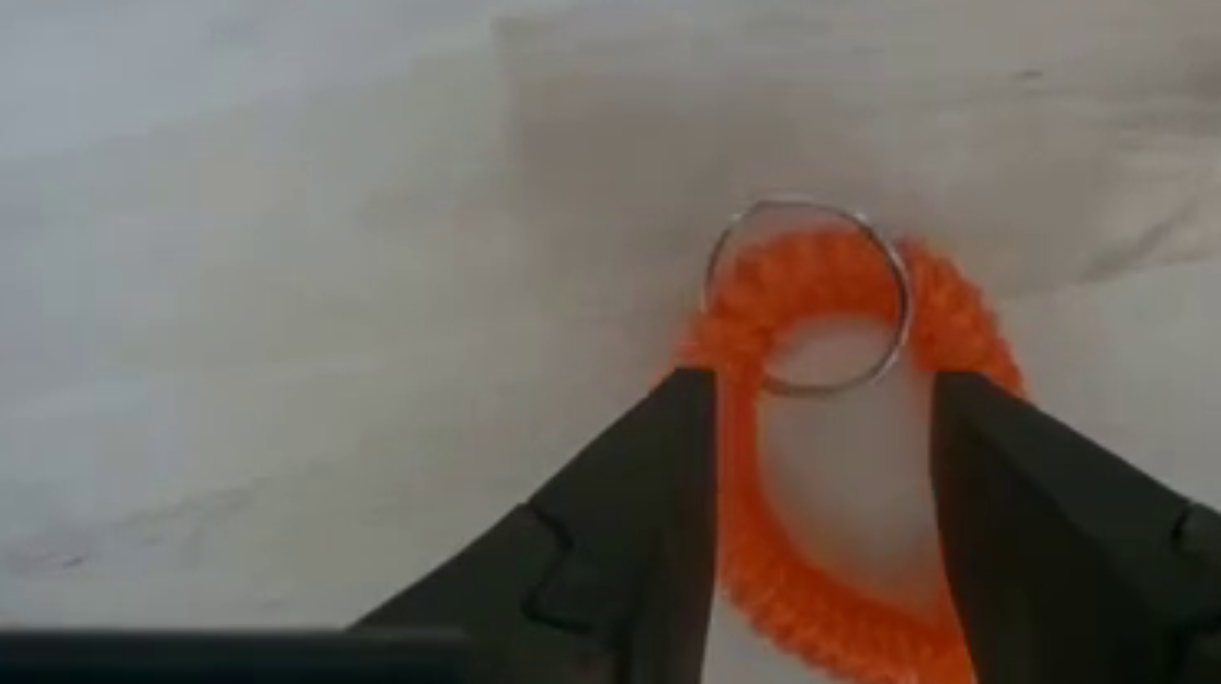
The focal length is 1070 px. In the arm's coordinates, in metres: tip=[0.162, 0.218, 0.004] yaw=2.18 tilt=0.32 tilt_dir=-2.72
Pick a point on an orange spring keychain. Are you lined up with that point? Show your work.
Orange spring keychain: pixel (817, 274)
Spot straight below the gripper: (805, 384)
Offset right in the image ≈ 0.001 m
Offset up in the image ≈ 0.014 m
Image right, in the arm's axes = (cos(yaw), sin(yaw)) = (cos(2.18), sin(2.18)) = (-0.572, 0.820)
Image up, in the arm's axes = (-sin(yaw), cos(yaw)) = (-0.820, -0.572)
Move = offset right · image right + offset up · image up = 0.001 · (-0.572, 0.820) + 0.014 · (-0.820, -0.572) = (-0.012, -0.007) m
Target = tip + move = (0.162, 0.218) + (-0.012, -0.007) = (0.150, 0.211) m
Distance to move = √((-0.012)² + (-0.007)²) = 0.014 m
Lined up (within 0.02 m)? 0.014 < 0.02, so yes
